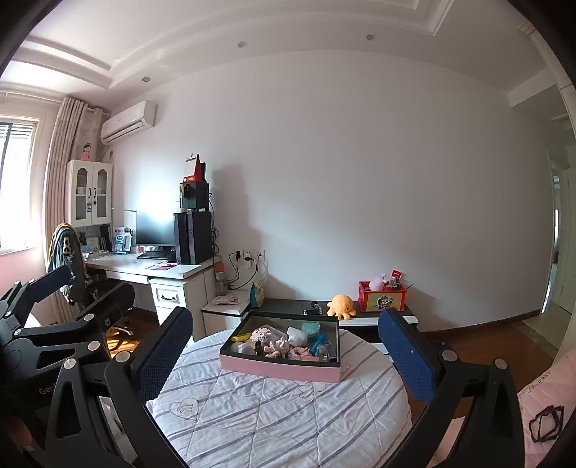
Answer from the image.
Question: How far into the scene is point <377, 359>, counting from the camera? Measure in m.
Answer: Maybe 0.49 m.

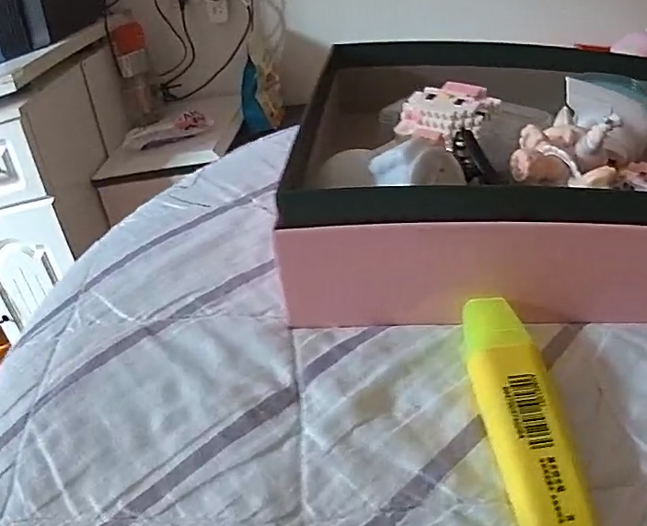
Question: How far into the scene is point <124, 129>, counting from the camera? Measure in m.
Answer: Maybe 1.29 m.

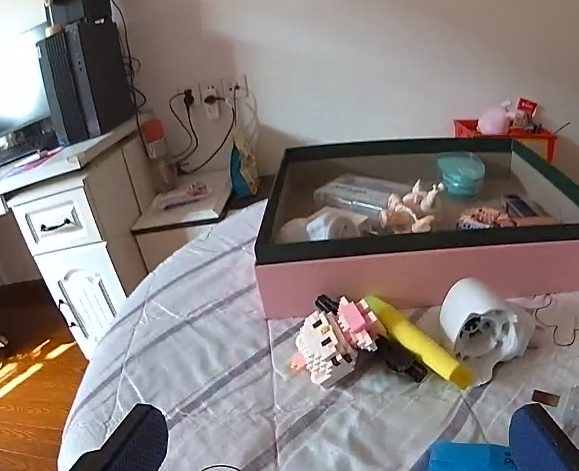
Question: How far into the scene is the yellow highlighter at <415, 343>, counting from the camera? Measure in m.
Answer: Maybe 0.22 m.

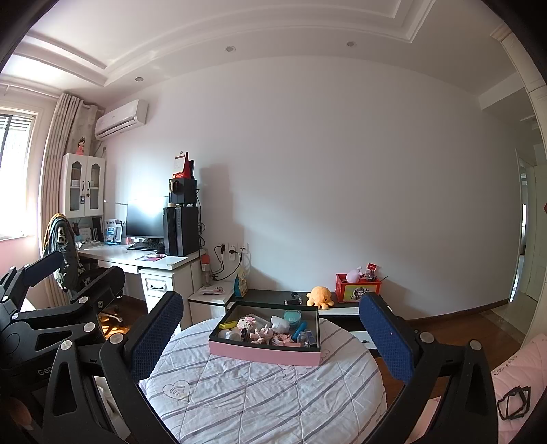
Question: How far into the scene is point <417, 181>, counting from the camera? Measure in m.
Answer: Maybe 1.48 m.

